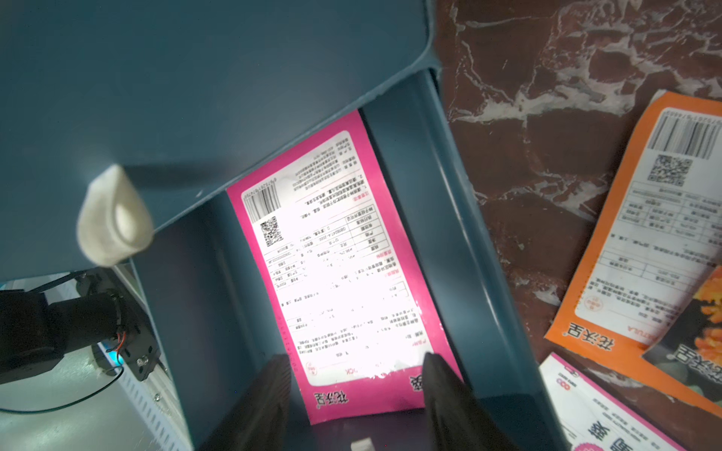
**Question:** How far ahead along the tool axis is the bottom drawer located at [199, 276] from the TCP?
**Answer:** 76 mm

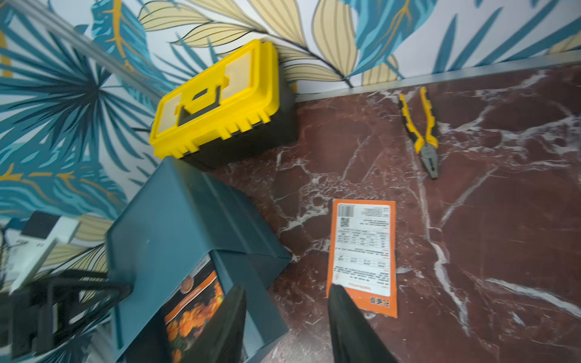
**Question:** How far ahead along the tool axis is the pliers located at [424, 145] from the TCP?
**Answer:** 285 mm

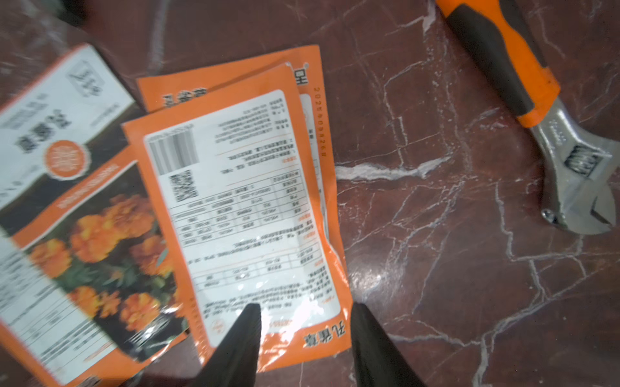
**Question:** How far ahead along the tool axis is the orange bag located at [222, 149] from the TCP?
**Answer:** 72 mm

